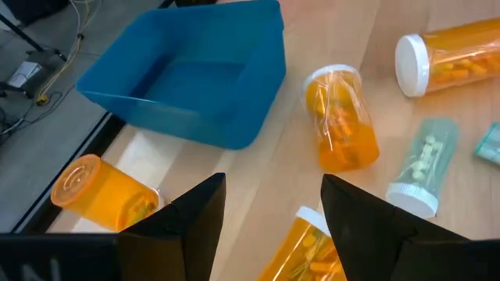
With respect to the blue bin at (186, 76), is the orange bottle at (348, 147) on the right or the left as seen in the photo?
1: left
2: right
2
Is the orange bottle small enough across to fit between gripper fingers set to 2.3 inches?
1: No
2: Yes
2
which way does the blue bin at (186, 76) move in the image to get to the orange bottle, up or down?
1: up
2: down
2
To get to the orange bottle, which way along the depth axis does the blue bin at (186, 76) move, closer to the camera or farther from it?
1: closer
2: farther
1
